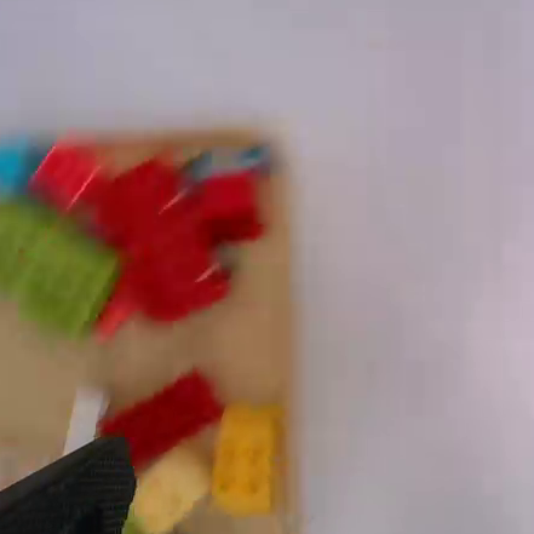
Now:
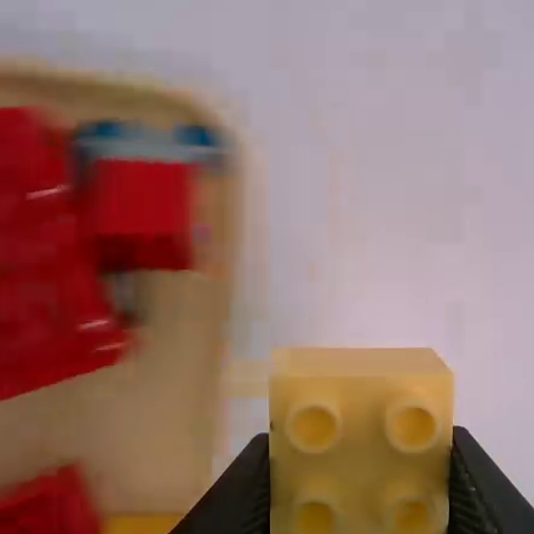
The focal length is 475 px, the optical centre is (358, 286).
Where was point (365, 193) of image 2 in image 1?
[371, 173]
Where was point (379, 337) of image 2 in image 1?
[394, 272]
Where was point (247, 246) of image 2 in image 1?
[296, 221]
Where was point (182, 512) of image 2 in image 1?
[273, 403]
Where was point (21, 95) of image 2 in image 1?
[157, 151]
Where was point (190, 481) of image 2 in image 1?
[276, 381]
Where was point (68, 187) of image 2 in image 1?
[185, 196]
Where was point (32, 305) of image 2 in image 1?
[172, 267]
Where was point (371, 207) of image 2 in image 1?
[376, 182]
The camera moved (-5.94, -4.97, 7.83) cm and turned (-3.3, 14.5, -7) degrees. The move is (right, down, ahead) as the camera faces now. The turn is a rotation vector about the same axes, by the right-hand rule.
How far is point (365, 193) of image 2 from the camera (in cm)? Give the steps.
Match in image 1: (371, 173)
Lens distortion: small
Without the rotation = (371, 173) rotated by (3.3, -14.5, 7) degrees = (265, 136)
Shift in x = 265 − 365 = -100 px
Pixels from centre = 265 − 358 = -93 px
Depth = (focal length × move right − pixels from centre × move ahead) ÷ shift = (475 × (-5.94) − (-93) × 7.83) ÷ (-100) = (-2821.5 − (-728.19)) ÷ (-100) = -2093.31 ÷ (-100) = 20.9 cm
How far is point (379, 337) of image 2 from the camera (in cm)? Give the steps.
Match in image 1: (394, 272)
Lens distortion: small
Without the rotation = (394, 272) rotated by (3.3, -14.5, 7) degrees = (276, 241)
Shift in x = 276 − 379 = -103 px
Pixels from centre = 276 − 358 = -82 px
Depth = (focal length × move right − pixels from centre × move ahead) ÷ shift = (475 × (-5.94) − (-82) × 7.83) ÷ (-103) = (-2821.5 − (-642.06)) ÷ (-103) = -2179.44 ÷ (-103) = 21.2 cm
